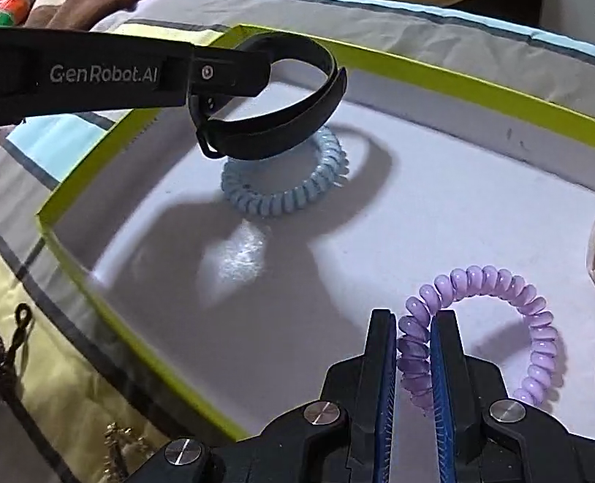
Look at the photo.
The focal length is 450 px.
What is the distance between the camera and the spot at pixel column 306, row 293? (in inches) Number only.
6.5

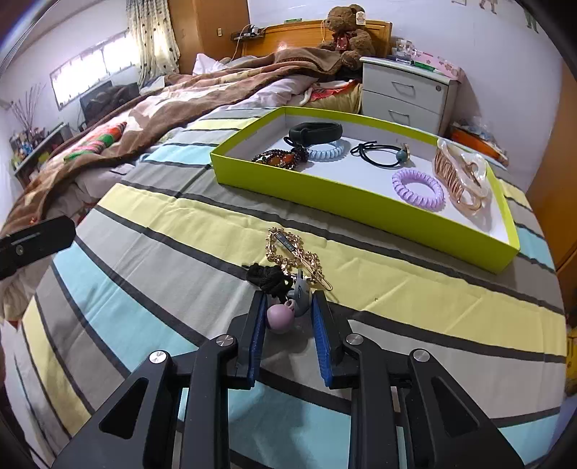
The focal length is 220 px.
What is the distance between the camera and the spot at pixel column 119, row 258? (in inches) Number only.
6.2

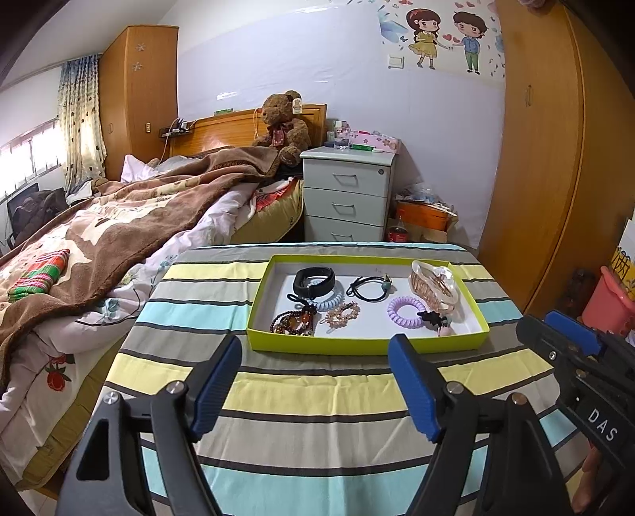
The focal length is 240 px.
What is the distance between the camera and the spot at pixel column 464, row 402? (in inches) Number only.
2.4

